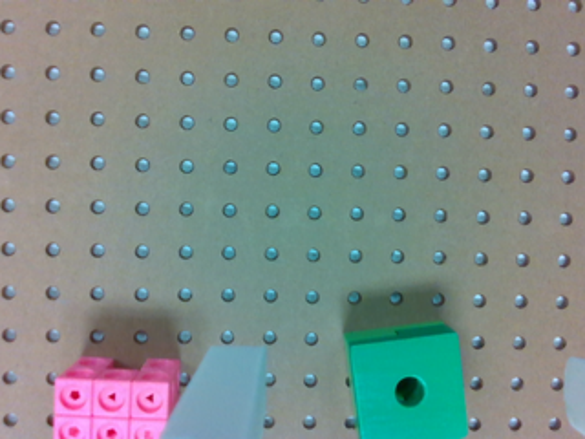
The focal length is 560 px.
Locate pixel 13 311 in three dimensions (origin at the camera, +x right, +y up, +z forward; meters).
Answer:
(-0.163, -0.055, 0.330)

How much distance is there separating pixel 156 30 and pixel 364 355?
21.9cm

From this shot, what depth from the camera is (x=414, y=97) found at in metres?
0.334

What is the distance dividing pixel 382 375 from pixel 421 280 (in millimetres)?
64

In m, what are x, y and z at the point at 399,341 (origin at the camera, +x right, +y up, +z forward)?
(0.058, -0.068, 0.310)

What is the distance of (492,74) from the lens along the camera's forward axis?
33.6 cm

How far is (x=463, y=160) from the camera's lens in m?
0.338

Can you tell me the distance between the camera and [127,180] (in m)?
0.329

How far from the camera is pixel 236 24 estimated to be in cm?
32.7

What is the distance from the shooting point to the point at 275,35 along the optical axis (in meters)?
0.330

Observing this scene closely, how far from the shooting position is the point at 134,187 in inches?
12.97

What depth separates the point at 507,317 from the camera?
13.56 inches

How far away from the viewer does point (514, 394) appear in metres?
0.348

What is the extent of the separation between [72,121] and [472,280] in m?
0.255

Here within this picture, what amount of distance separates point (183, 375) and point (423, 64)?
0.766 ft

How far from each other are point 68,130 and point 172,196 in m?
0.070

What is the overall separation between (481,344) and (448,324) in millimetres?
24

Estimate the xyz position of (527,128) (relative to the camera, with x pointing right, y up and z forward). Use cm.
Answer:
(14.0, 5.4, 33.9)
